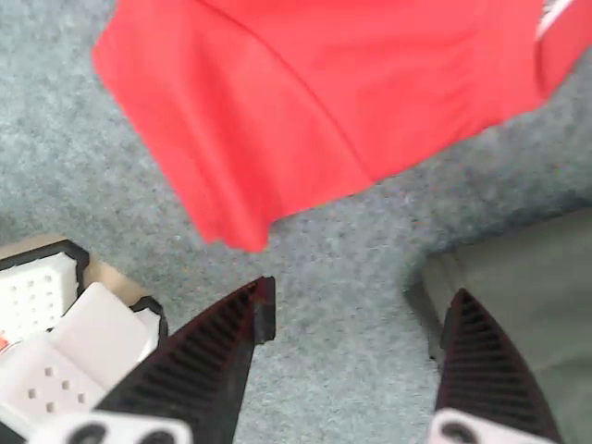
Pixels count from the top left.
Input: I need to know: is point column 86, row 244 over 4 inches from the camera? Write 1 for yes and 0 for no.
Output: 1
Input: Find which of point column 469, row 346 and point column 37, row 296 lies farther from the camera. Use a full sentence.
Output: Of point column 469, row 346 and point column 37, row 296, the one with the larger depth is point column 37, row 296.
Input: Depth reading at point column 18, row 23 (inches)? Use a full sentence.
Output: As far as I can tell, point column 18, row 23 is 7 inches from the camera.
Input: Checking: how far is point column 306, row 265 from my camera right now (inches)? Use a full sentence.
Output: The range from the camera to point column 306, row 265 is 9 inches.
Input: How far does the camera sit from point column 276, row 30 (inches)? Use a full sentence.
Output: In camera coordinates, point column 276, row 30 has a depth of 7 inches.
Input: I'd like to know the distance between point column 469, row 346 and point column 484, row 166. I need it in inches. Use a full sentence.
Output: The Euclidean distance from point column 469, row 346 to point column 484, row 166 measures 5 inches.
